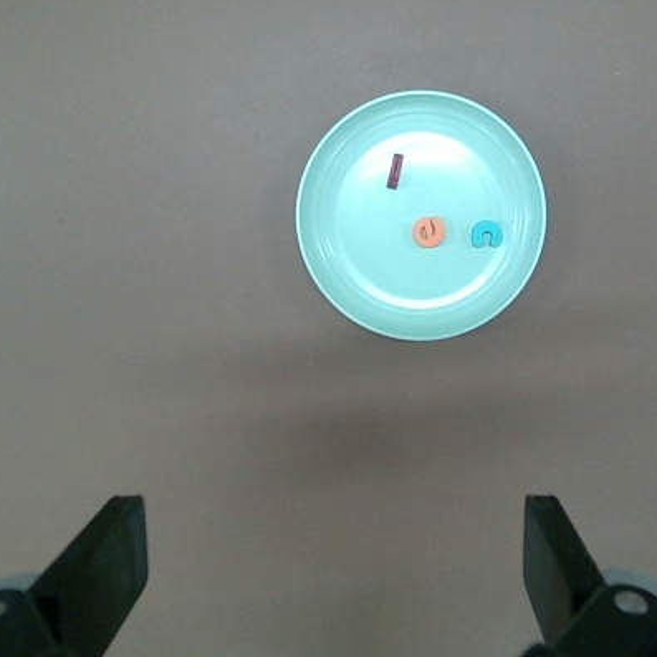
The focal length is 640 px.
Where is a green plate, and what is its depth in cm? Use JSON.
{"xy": [469, 172], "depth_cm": 52.2}
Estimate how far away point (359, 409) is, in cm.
55.0
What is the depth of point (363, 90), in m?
0.521
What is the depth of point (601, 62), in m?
0.515
